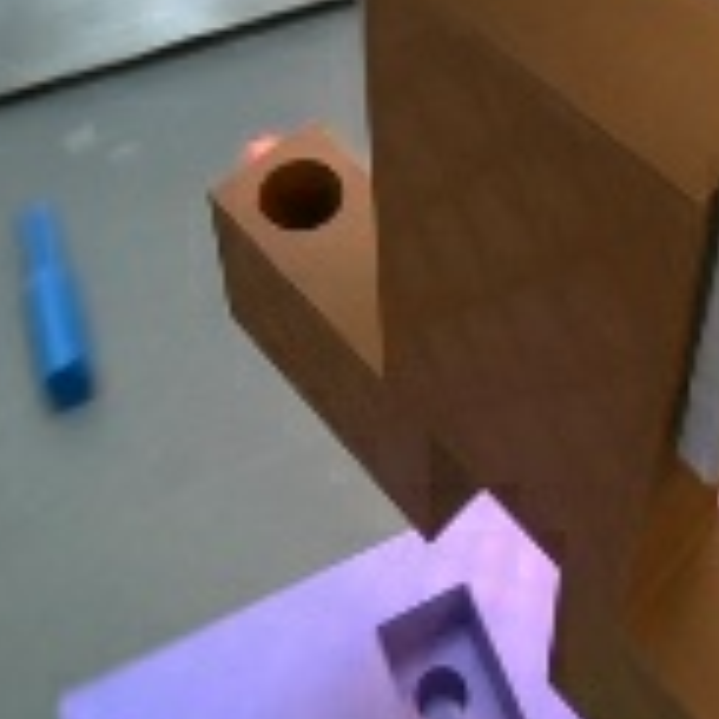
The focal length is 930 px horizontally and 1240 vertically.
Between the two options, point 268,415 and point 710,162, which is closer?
point 710,162

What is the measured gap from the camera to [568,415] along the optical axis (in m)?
0.143

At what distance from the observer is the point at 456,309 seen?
157 millimetres

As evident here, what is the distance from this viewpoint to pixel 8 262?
0.507 m

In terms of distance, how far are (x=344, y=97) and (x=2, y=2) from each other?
0.198 m

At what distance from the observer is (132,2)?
23.28 inches

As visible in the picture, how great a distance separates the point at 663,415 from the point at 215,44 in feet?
1.716

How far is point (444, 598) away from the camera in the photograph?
31.3 cm

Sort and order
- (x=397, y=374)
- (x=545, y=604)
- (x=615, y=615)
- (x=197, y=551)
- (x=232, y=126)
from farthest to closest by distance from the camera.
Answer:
(x=232, y=126) → (x=197, y=551) → (x=545, y=604) → (x=397, y=374) → (x=615, y=615)

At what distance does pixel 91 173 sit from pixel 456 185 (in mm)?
435

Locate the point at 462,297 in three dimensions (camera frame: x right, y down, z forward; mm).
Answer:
(17, -8, 154)

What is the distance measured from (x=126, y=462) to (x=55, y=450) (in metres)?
0.033

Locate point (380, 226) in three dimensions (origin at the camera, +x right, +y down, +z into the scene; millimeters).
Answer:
(4, -18, 167)

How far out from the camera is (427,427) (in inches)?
7.25

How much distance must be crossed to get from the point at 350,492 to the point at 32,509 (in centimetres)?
13.5

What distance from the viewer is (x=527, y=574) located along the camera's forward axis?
0.313m

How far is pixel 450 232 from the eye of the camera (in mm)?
150

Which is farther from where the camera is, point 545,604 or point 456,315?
point 545,604

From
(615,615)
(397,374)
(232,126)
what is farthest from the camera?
(232,126)

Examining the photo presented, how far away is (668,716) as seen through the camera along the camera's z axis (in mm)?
154

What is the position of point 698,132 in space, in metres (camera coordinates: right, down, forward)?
(0.042, -0.021, 0.111)

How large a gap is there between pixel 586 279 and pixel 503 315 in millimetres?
22

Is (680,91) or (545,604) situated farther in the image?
(545,604)
